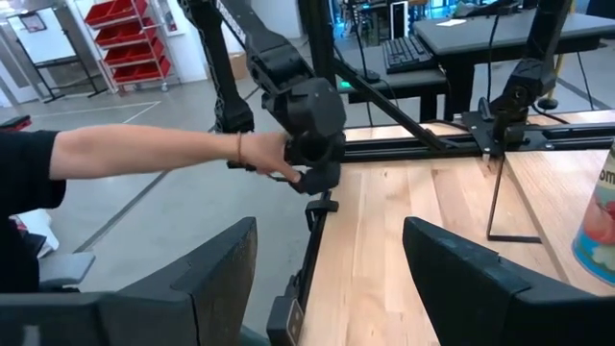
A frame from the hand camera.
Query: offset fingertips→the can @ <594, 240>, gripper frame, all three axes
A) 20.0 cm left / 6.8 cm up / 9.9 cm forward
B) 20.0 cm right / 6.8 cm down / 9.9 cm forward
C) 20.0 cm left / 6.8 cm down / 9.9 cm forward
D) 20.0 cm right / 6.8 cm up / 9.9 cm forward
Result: B
